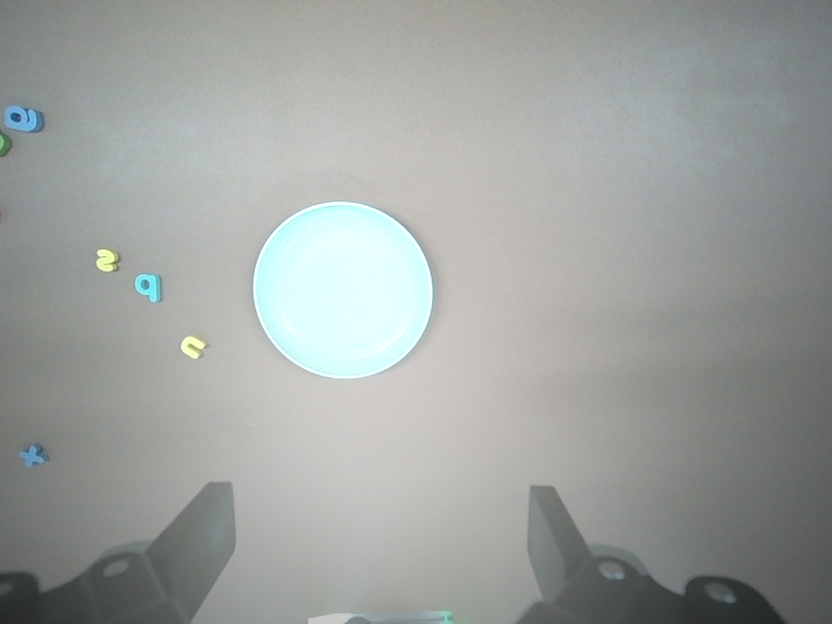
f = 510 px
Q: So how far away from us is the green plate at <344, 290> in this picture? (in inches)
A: 22.7 in
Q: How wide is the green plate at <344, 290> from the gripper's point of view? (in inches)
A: 7.9 in
